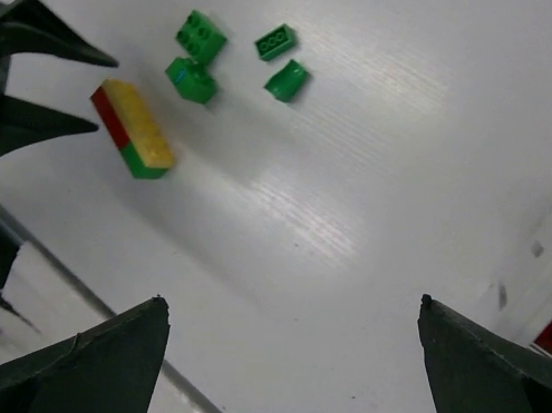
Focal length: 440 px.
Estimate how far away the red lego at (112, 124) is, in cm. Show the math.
Physical span ≈ 6.2 cm
Endpoints: (95, 92), (125, 146)
Apparent span = √((125 − 95)² + (146 − 92)²) = 62 px
Depth = focal length × physical span / apparent span = 440 × 6.2 / 62 = 44.0 cm
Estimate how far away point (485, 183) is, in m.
0.32
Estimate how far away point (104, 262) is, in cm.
48.7
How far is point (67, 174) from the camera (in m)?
0.49
